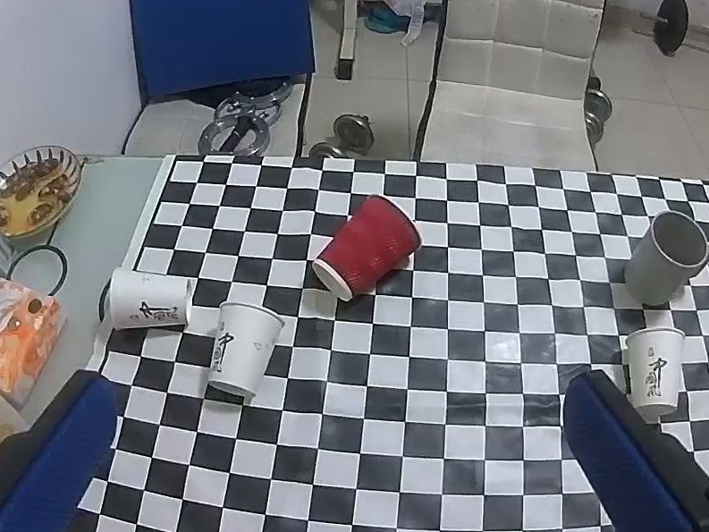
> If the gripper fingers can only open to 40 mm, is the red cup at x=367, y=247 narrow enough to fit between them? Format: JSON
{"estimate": false}
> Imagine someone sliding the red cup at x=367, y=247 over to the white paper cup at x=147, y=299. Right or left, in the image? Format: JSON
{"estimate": "left"}
